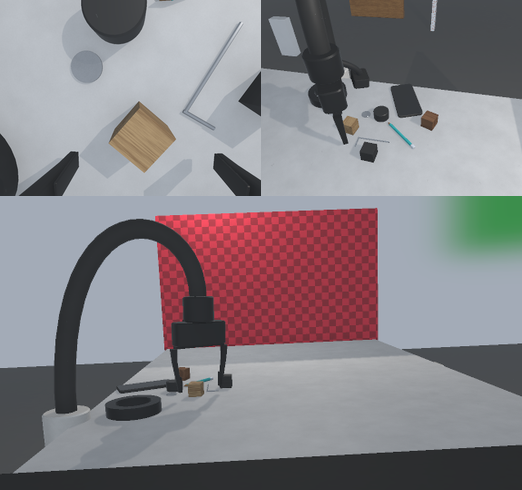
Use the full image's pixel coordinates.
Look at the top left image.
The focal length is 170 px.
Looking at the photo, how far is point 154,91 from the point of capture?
13.6 cm

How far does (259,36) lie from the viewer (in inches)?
5.02

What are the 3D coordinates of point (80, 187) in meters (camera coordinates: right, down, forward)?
(-0.045, 0.079, 0.148)

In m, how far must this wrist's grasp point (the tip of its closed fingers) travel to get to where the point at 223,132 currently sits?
0.069

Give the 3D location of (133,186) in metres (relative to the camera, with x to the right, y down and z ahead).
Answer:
(0.002, 0.078, 0.147)

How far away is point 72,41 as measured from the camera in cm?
13.3

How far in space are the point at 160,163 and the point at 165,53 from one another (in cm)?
9.2

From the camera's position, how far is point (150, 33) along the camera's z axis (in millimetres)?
130

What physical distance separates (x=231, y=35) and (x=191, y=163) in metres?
0.107

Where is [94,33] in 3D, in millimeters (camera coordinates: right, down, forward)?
(-28, -51, 132)

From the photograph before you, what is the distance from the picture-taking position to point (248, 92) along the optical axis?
5.04 inches

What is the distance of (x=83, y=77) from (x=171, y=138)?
0.081 meters

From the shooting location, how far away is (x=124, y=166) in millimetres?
145

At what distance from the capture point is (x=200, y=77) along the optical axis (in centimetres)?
13.3

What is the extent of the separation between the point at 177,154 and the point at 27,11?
0.549ft

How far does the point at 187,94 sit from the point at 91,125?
0.083 m

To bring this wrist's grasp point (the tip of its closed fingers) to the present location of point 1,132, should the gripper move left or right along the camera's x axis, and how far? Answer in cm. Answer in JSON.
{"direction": "left", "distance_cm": 12.3}

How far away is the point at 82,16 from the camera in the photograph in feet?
0.428

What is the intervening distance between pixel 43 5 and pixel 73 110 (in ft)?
0.281

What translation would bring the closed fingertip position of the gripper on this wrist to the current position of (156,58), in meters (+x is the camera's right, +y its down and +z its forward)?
(0.009, -0.077, 0.009)

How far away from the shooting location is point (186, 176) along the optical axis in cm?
14.4
